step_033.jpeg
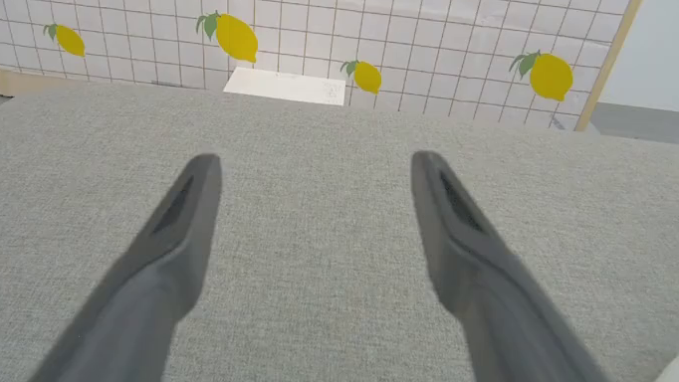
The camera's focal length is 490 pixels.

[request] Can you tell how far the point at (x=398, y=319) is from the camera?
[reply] 25.7 cm
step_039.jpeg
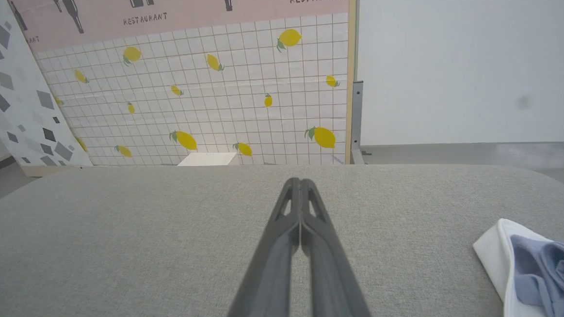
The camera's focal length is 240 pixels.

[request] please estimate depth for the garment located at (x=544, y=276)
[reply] 17.8 cm
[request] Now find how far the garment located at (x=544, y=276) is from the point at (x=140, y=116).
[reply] 123.2 cm
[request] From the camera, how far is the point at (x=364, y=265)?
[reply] 24.0 cm
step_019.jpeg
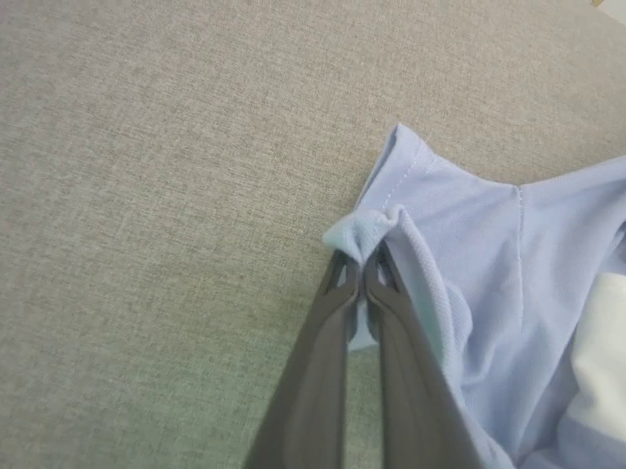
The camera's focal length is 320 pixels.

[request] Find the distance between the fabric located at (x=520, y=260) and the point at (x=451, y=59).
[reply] 13.1 cm
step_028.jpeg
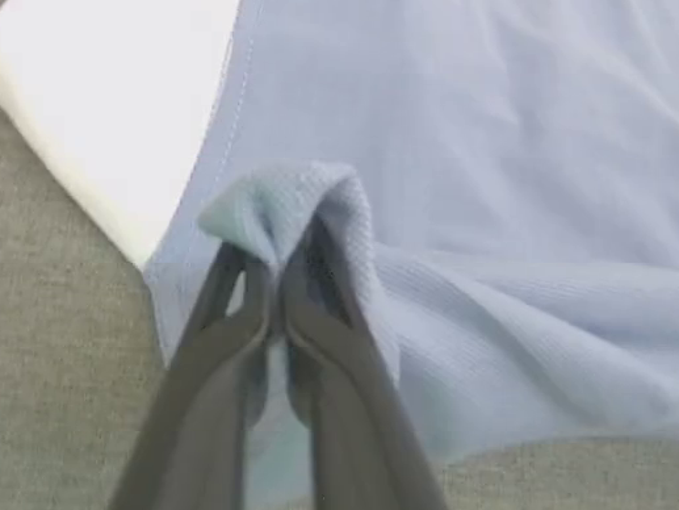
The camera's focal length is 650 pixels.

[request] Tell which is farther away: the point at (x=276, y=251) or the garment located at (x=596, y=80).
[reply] The garment located at (x=596, y=80)
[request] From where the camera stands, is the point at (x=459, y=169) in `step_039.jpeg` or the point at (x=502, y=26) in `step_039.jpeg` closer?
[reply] The point at (x=459, y=169) in `step_039.jpeg`
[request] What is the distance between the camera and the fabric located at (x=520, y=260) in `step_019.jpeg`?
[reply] 14.1 cm
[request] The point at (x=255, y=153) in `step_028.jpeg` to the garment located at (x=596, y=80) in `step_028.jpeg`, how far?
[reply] 16.2 cm
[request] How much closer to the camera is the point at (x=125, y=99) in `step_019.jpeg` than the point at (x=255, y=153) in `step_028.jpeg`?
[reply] 6.3 cm
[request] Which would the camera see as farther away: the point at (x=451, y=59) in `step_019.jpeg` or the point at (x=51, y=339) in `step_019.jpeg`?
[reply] The point at (x=451, y=59) in `step_019.jpeg`
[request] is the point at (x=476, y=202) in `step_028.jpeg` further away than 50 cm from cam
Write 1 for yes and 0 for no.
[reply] 0
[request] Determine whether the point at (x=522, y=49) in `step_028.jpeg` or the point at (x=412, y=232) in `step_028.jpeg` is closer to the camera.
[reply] The point at (x=412, y=232) in `step_028.jpeg`
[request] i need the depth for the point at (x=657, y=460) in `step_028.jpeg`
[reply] 25.4 cm
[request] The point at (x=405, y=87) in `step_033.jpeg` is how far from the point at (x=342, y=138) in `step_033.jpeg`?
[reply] 59.9 cm
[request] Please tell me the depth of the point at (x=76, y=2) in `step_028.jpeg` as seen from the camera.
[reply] 20.2 cm
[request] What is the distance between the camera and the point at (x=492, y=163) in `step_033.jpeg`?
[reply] 38.3 cm
